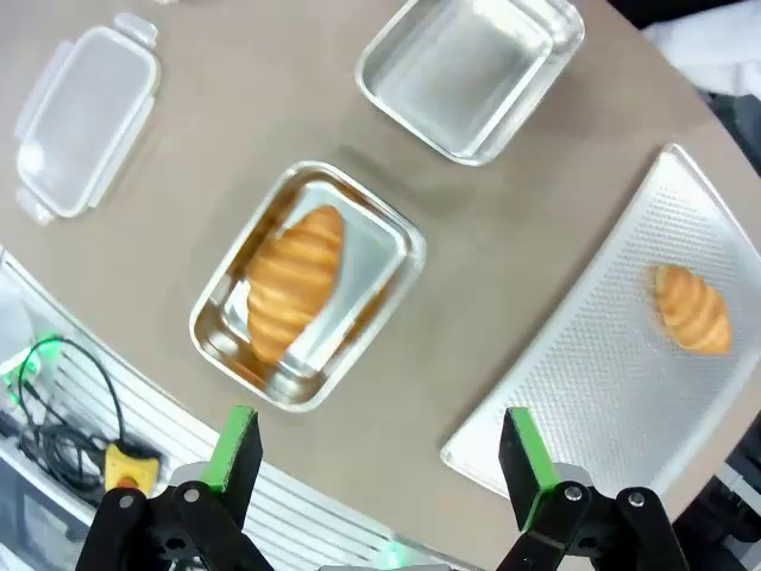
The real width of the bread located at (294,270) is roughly 7cm.
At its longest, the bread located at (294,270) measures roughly 13cm.
